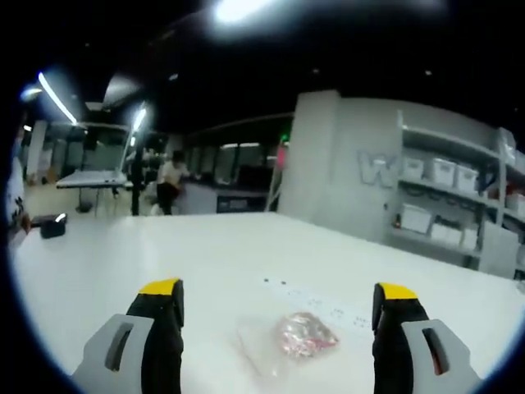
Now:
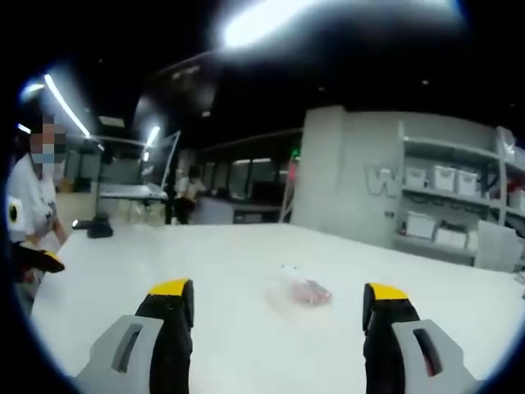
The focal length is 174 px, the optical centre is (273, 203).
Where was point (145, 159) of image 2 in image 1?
[132, 144]
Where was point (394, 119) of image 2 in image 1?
[392, 107]
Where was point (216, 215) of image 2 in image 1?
[200, 201]
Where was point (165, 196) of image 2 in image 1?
[124, 182]
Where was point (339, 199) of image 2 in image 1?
[330, 187]
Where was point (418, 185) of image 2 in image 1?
[415, 176]
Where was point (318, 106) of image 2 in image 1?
[311, 90]
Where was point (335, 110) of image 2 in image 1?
[329, 94]
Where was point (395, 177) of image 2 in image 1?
[390, 168]
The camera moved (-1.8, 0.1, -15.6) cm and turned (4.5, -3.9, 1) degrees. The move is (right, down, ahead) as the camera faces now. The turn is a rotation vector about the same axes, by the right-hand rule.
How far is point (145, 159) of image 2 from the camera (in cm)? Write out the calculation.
Match in image 1: (132, 144)
Lens distortion: too large to triangulate
Estimated depth ≈ 330.7 cm
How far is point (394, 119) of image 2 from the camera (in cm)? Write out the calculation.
Match in image 1: (392, 107)
Lens distortion: too large to triangulate
Estimated depth ≈ 221.9 cm
